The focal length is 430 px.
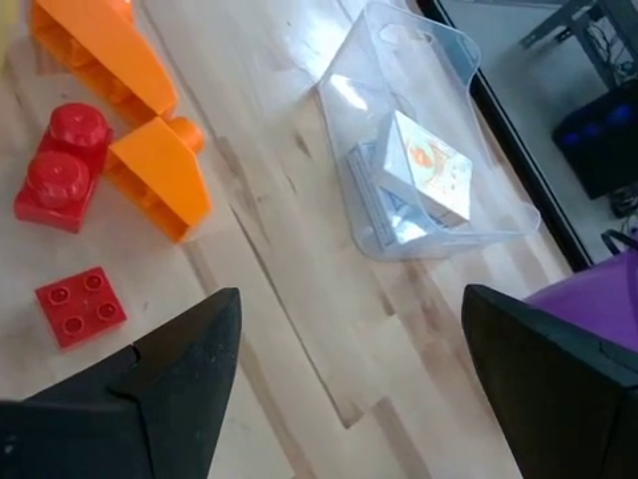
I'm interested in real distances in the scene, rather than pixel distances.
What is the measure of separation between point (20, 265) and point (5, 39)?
120 millimetres

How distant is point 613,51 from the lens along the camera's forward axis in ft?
9.282

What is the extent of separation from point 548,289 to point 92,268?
350 millimetres

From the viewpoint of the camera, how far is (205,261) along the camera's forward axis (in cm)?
27.5

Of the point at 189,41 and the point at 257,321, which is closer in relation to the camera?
the point at 257,321

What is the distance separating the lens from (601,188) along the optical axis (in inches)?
100.66

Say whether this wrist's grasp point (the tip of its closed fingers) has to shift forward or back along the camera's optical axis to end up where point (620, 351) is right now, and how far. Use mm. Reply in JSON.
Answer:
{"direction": "back", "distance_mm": 39}

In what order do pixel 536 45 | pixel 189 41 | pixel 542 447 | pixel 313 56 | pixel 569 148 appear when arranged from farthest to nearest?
pixel 536 45, pixel 569 148, pixel 313 56, pixel 189 41, pixel 542 447

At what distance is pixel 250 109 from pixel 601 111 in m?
2.774

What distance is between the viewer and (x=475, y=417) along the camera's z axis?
0.344 metres

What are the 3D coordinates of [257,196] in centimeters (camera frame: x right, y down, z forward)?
(-4.4, -3.1, 31.1)

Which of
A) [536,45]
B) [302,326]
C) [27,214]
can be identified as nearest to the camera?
[27,214]

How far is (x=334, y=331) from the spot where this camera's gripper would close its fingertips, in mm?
201

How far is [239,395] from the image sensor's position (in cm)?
25.6

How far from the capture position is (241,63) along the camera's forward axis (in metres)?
0.348

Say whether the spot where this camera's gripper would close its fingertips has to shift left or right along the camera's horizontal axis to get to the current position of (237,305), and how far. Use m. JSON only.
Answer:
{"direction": "left", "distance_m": 0.030}

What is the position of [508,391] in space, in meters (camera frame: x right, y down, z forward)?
(0.038, 0.031, 0.087)

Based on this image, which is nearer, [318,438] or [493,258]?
[318,438]

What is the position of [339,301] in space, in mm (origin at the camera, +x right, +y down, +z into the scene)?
(15, 45, 317)

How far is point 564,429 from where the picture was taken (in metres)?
0.071

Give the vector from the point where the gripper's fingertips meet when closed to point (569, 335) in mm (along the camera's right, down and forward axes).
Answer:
(34, -1, -33)

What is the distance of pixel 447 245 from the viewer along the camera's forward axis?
35.3 cm

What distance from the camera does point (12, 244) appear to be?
0.223 meters

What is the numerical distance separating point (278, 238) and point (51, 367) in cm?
15.4

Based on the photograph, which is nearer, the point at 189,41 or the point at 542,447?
the point at 542,447

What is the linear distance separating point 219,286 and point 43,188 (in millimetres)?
110

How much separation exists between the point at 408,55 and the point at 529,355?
0.463 metres
